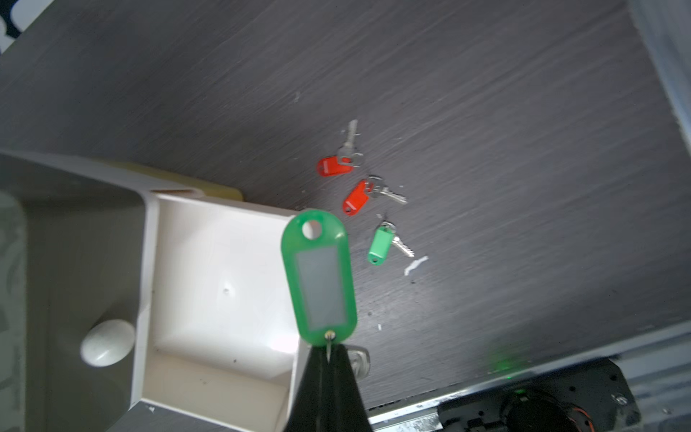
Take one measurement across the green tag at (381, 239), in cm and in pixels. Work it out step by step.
Actual span: about 4.9 cm
Edges: (373, 264), (387, 226)
Apparent span = sqrt((387 - 373)^2 + (264 - 226)^2) = 40 px
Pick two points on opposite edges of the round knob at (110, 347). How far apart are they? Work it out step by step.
Actual span: about 2.9 cm
Edges: (98, 324), (117, 361)
Apparent span = sqrt((117 - 98)^2 + (361 - 324)^2) = 42 px
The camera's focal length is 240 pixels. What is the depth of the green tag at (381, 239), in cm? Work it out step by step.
Depth = focal length * actual span / apparent span = 240 * 4.9 / 40 = 29.4 cm
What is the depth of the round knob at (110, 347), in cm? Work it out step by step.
Depth = focal length * actual span / apparent span = 240 * 2.9 / 42 = 16.6 cm
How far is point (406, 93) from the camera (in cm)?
28.4
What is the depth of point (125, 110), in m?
0.366
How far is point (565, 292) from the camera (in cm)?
27.2
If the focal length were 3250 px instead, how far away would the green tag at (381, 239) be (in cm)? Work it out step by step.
Depth = focal length * actual span / apparent span = 3250 * 4.9 / 40 = 398.1 cm
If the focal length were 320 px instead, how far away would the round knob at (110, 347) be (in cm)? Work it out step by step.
Depth = focal length * actual span / apparent span = 320 * 2.9 / 42 = 22.1 cm
